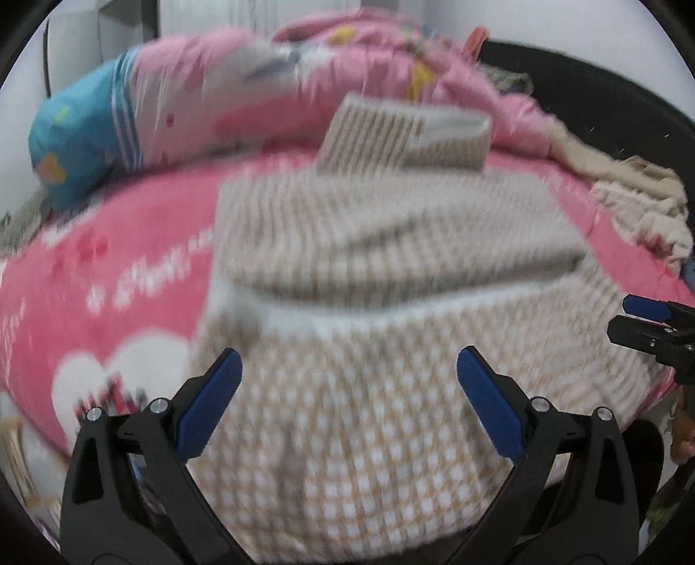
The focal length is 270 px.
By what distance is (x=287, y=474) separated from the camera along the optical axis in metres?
0.118

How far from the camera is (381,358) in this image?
0.162 m

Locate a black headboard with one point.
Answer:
[608,96]

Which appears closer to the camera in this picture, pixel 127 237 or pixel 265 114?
pixel 127 237

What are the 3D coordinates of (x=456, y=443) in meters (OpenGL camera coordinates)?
(0.061, -0.096, -0.122)

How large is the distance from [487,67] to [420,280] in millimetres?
1557

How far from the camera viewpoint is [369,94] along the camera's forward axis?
41.2 cm

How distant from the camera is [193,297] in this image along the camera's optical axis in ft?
0.701

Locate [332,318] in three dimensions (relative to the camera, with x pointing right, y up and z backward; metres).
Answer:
(-0.012, -0.028, -0.180)

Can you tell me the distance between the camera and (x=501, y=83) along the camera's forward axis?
81.8 centimetres

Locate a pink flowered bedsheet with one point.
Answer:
(108,278)

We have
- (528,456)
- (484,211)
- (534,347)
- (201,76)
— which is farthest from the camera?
(201,76)

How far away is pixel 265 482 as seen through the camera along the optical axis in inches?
4.54

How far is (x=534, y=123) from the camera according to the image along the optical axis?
47.0 cm

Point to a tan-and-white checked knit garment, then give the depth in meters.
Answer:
[382,330], 0.169 meters

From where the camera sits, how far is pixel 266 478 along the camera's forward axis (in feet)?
0.382

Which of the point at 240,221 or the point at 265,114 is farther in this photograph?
the point at 265,114

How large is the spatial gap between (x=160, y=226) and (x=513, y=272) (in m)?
0.409

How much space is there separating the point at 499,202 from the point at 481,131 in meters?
0.096

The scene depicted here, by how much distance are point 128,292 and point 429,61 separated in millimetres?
642
